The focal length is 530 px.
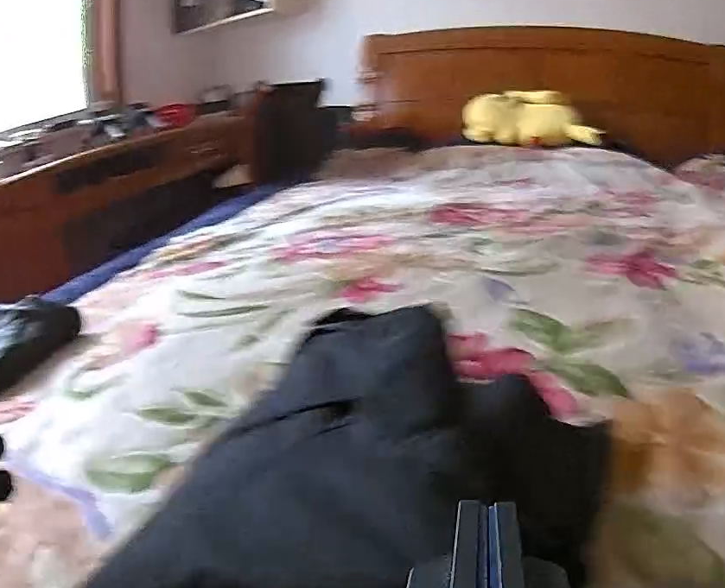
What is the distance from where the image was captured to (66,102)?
6.209 feet

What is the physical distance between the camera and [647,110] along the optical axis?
1.676 m

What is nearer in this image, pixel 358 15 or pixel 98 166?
pixel 98 166

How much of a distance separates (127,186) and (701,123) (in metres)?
1.981

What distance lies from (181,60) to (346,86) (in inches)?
33.82

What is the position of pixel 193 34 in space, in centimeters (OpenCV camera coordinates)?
(-88.2, -125.4, 234.4)

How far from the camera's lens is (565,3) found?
5.798ft

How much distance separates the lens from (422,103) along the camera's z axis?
1.967 meters

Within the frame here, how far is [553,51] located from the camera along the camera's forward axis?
176.7cm

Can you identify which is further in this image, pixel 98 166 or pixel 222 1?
pixel 222 1

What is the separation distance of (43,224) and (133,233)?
0.368 m

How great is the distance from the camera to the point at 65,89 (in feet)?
6.151

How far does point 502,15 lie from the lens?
187.2cm

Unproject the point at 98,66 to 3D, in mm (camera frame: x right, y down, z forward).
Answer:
(-1165, -963, 1954)

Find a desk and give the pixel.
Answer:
[21,209]

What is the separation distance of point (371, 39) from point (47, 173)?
4.320 ft

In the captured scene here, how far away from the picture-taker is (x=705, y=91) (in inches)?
62.52
